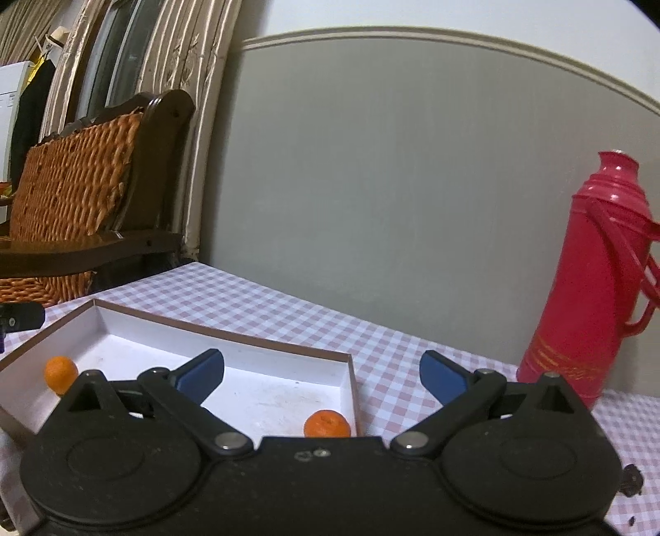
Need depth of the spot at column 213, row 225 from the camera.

About 702 mm

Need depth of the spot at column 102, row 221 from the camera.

About 531 mm

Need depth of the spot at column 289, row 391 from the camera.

About 311 mm

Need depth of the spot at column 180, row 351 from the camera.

About 324 mm

